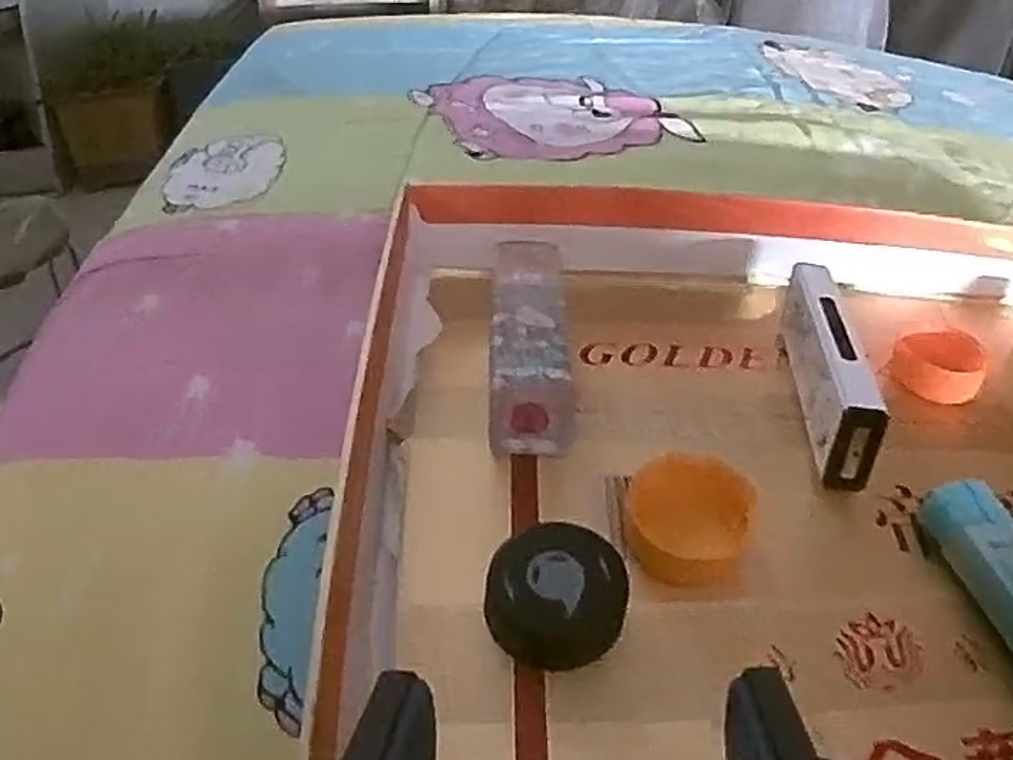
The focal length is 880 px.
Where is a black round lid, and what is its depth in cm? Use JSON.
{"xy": [558, 594], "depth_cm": 17.4}
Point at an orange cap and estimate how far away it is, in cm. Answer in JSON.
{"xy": [694, 519], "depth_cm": 19.4}
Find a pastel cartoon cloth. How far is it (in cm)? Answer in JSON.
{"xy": [139, 469], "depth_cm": 20.7}
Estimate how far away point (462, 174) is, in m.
0.34
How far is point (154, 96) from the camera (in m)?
1.47
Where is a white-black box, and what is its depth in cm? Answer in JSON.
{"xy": [834, 393], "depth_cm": 20.6}
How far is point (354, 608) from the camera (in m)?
0.17
